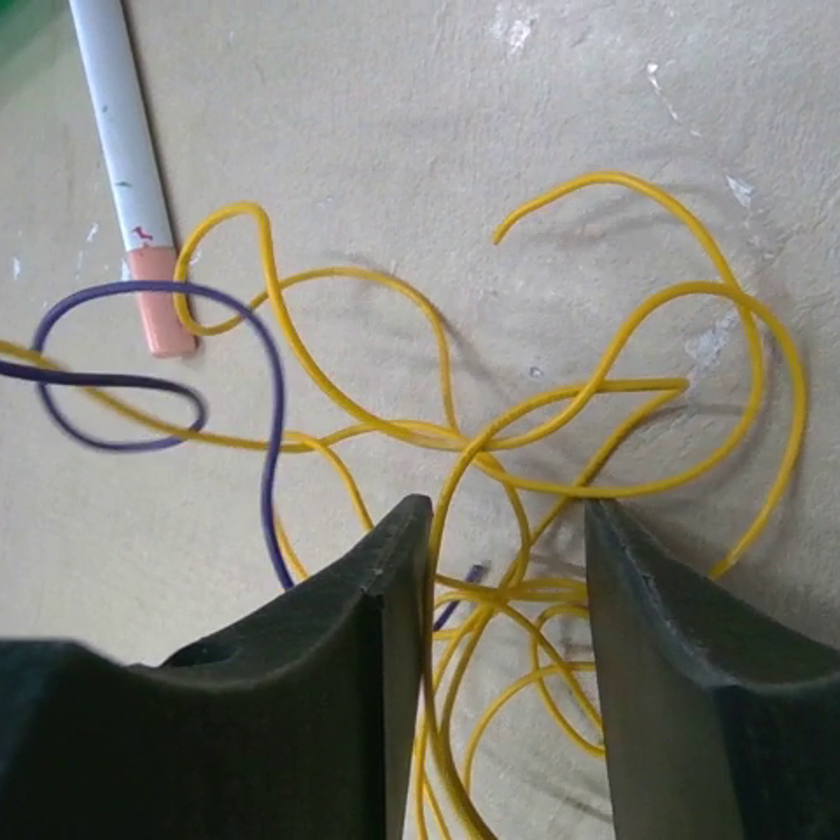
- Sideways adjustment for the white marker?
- From here, 11.6 cm to the left.
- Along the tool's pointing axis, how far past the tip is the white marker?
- About 13.3 cm along the axis.
